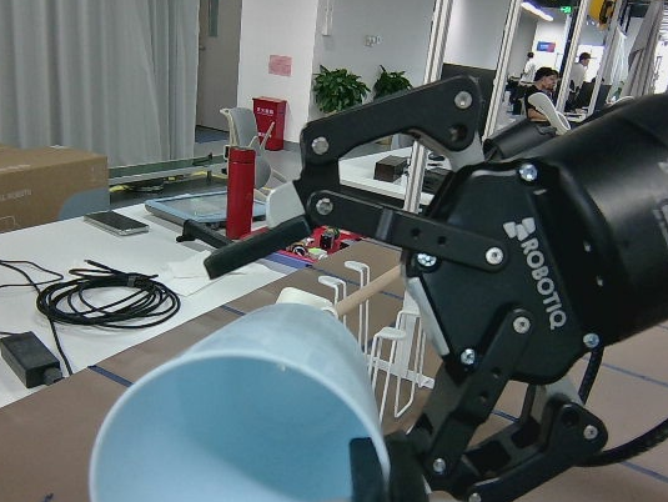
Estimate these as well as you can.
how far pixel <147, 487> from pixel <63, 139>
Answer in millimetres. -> 4095 mm
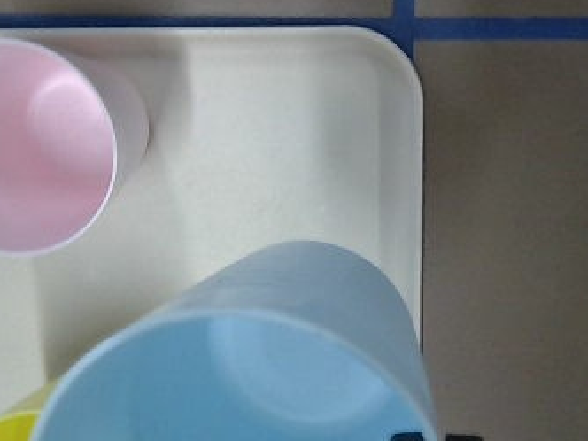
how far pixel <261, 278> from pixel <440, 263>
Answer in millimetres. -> 211 mm
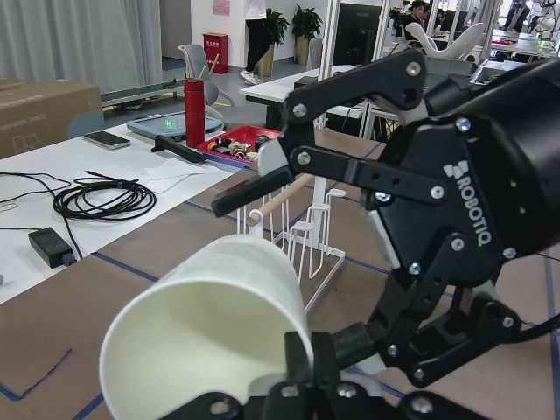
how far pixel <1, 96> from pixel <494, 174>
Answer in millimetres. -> 3185 mm
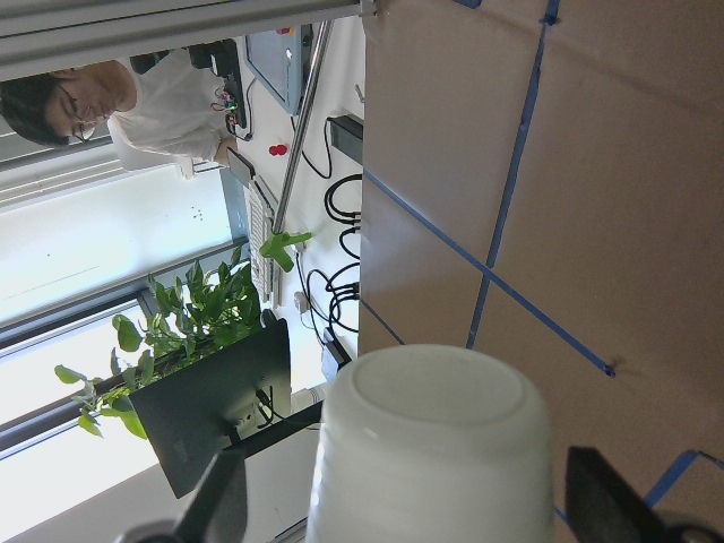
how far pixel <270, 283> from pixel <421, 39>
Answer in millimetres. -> 1031 mm
